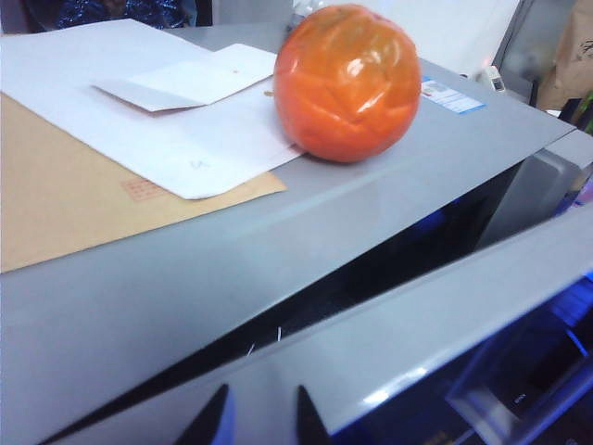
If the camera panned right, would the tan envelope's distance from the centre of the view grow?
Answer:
yes
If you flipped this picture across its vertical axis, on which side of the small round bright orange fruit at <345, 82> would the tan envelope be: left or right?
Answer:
right
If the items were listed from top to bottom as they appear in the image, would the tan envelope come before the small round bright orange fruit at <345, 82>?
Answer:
no
